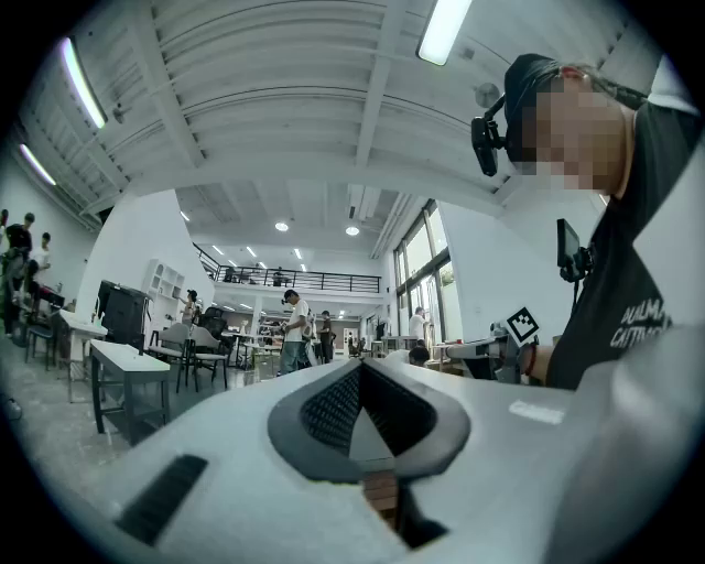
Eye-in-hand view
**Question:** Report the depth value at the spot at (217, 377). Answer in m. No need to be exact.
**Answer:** 1.92 m

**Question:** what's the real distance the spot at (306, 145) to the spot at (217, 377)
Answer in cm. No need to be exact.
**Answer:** 345 cm

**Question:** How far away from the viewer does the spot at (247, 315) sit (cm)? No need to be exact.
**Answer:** 659 cm

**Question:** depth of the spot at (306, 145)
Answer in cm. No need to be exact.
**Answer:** 136 cm

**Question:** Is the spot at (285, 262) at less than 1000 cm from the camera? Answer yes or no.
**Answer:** yes

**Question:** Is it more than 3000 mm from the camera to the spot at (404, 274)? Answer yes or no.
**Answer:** yes

